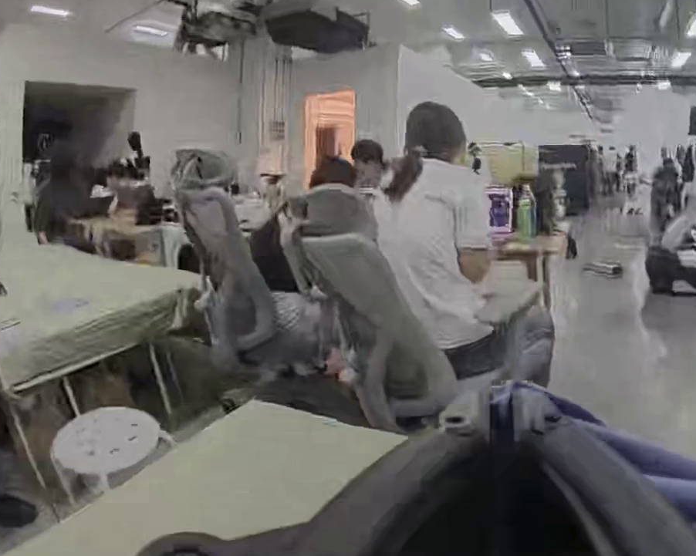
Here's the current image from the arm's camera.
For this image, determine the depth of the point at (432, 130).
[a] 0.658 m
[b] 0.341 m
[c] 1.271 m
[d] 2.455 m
c
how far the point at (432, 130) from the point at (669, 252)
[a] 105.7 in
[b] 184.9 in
a
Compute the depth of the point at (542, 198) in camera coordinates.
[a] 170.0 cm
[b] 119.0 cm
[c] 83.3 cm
a
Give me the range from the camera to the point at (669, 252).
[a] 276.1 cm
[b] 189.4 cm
a
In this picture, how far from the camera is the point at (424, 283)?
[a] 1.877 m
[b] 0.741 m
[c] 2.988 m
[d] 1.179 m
d
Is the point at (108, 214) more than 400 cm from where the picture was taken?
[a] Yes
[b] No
b
